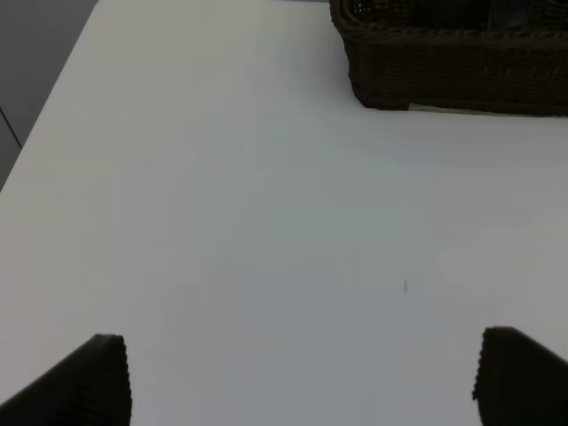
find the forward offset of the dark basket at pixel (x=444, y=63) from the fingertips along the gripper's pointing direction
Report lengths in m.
about 0.380 metres
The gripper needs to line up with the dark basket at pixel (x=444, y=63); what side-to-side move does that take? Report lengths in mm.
134 millimetres to the right
